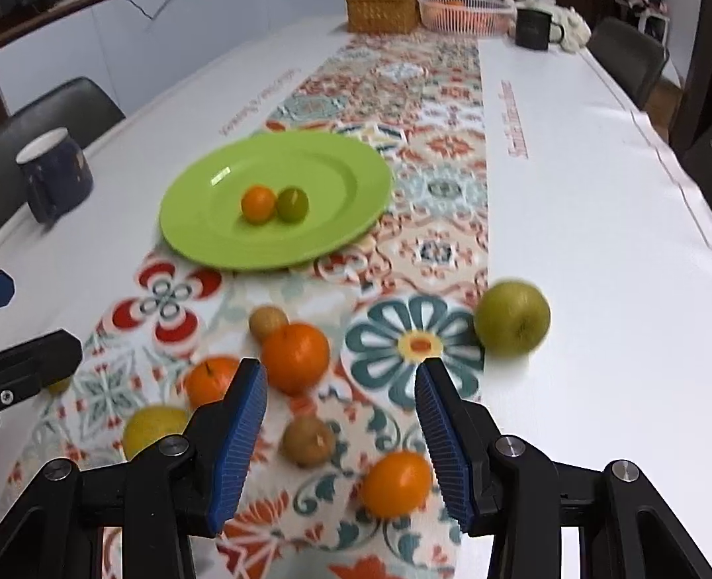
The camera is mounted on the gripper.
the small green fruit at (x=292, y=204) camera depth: 33.3 centimeters
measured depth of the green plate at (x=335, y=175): 39.2 centimeters
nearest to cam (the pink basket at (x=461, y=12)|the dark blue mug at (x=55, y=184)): The dark blue mug
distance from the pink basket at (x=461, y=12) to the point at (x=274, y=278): 84.0 centimeters
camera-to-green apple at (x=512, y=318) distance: 22.4 centimeters
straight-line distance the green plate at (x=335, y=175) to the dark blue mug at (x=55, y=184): 32.8 centimeters
